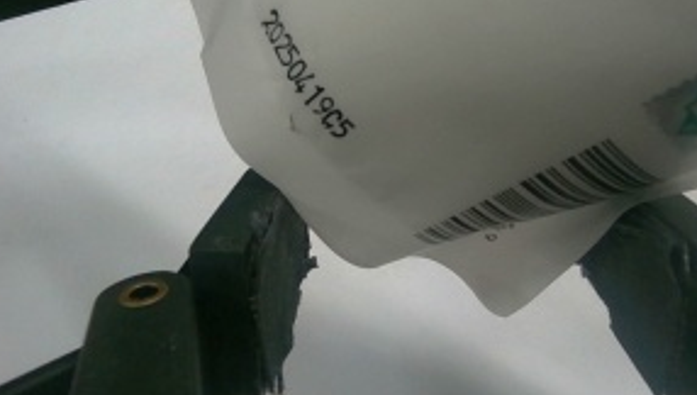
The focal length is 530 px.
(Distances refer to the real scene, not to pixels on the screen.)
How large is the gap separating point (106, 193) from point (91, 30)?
0.15m

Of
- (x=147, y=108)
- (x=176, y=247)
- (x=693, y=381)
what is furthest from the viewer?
(x=147, y=108)

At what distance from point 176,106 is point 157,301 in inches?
7.60

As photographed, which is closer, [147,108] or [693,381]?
[693,381]

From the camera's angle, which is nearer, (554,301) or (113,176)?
(554,301)

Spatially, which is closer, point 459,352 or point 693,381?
point 693,381

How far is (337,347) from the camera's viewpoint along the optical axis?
0.488ft

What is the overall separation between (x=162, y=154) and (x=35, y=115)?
0.239 ft

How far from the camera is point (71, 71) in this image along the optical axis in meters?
0.28

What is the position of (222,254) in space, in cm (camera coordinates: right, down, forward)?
(-1.7, 0.8, 7.4)

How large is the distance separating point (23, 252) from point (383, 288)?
118 millimetres

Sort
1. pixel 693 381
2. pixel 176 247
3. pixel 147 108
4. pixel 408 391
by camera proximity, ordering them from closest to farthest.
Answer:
1. pixel 693 381
2. pixel 408 391
3. pixel 176 247
4. pixel 147 108

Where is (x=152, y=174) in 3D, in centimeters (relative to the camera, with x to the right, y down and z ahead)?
(-7.4, -0.9, 21.0)

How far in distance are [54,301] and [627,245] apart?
15.9 centimetres

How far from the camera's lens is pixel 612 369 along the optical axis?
0.14 m

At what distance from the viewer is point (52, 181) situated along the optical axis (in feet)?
0.69

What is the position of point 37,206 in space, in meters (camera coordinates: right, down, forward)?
(-0.111, 0.003, 0.201)

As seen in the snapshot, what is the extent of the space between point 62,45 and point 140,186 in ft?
0.48

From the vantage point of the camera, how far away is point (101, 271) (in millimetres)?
175

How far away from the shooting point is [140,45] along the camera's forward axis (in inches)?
11.62

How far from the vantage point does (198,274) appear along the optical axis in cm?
7.6

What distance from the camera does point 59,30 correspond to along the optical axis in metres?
0.31

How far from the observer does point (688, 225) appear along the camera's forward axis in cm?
7.0
